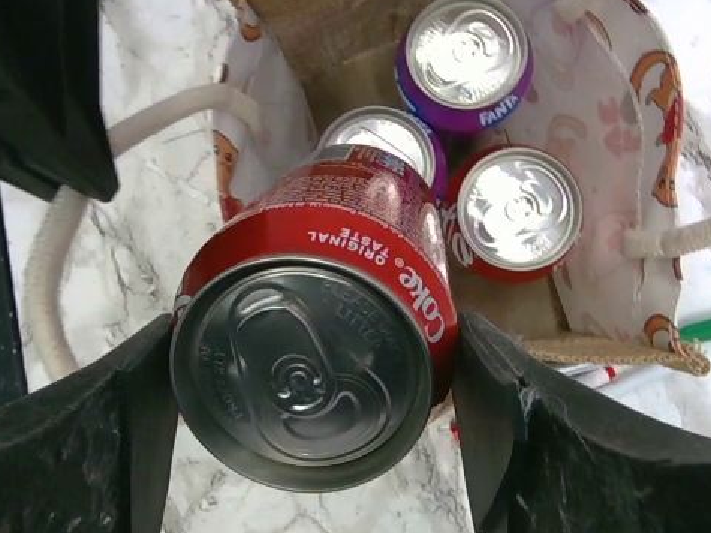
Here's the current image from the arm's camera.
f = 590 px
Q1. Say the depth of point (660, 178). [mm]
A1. 229mm

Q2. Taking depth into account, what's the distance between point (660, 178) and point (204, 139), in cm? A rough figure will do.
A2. 28cm

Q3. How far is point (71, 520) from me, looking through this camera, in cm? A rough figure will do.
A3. 8cm

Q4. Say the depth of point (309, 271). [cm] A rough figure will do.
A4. 11cm

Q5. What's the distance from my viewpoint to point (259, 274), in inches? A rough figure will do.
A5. 5in

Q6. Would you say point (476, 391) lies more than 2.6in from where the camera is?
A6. yes

